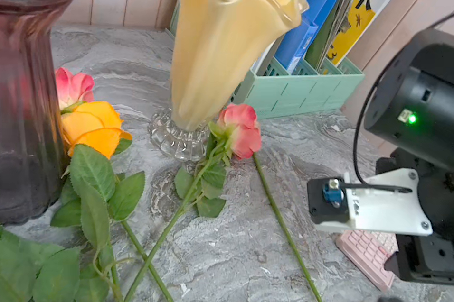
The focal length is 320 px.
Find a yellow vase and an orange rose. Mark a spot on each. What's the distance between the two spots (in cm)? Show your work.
Yellow vase: at (228, 26), depth ≈ 28.7 cm
Orange rose: at (92, 125), depth ≈ 30.7 cm
Difference across the image ≈ 15.4 cm
Depth difference = 30.7 − 28.7 = 2.0 cm
Distance = √(difference across the image² + depth difference²) = √(15.4² + 2.0²) = 15.5 cm
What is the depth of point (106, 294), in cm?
26.7
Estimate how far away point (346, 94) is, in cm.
67.0
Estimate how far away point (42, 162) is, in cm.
26.5
